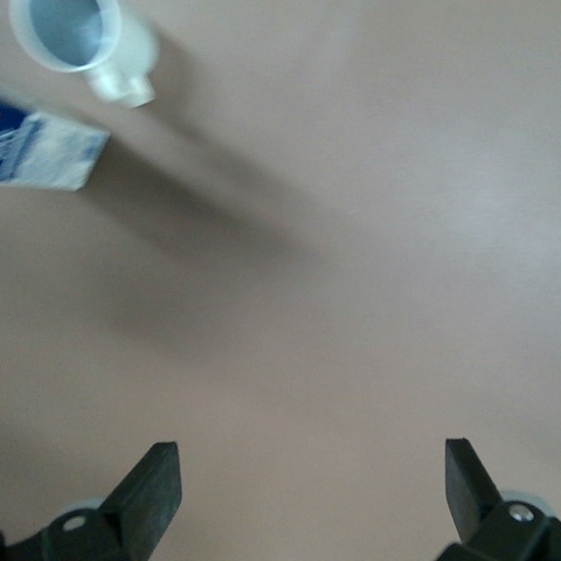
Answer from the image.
Distance from the claw tips to the cup is estimated at 16.2 inches.
